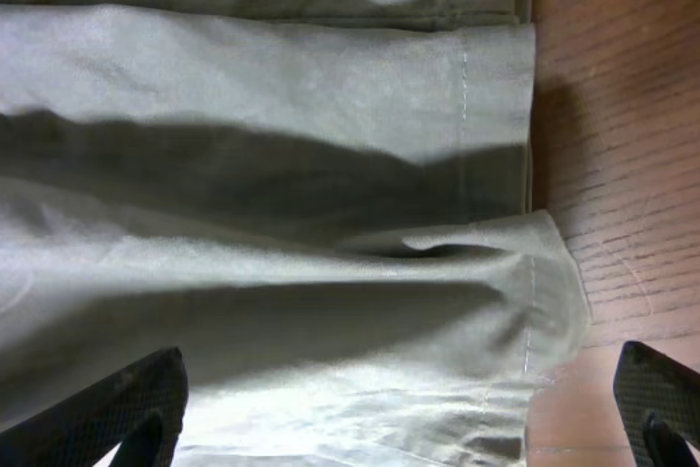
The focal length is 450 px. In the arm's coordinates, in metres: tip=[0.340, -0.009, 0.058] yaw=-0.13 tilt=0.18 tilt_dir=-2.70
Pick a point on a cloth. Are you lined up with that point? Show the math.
Cloth: at (245, 172)
Spot straight below the gripper: (425, 233)
Gap right in the picture: about -0.062 m
Gap up in the picture: about 0.014 m
Picture right, in the arm's axes = (cos(yaw), sin(yaw)) = (cos(-0.13), sin(-0.13)) = (0.992, -0.130)
Picture up, in the arm's axes = (-sin(yaw), cos(yaw)) = (0.130, 0.992)
Move = gap right * picture right + gap up * picture up = -0.062 * (0.992, -0.130) + 0.014 * (0.130, 0.992) = (-0.060, 0.022) m
Goal = tip + move = (0.340, -0.009) + (-0.060, 0.022) = (0.280, 0.013) m
Length of the move = sqrt((-0.060)^2 + 0.022^2) = 0.064 m
Lined up (within 0.02 m)? 0.064 >= 0.02, so no
